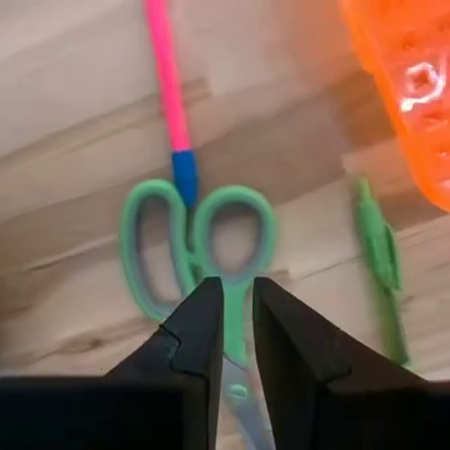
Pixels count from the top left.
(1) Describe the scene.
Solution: A pair of scissors lies on a wooden surface between the dark jaws of a gripper. A thin pink and blue item is above it, and a slim green item lies to the right. Part of a bright orange object shows in the top right corner.
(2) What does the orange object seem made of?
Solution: Shiny plastic
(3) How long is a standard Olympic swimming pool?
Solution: An Olympic swimming pool is 50 metres long.
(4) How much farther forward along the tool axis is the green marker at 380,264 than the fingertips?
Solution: 8.6 cm
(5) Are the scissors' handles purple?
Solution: No, they're green.
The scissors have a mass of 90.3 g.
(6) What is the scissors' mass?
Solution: The scissors have a mass of 90.3 g.
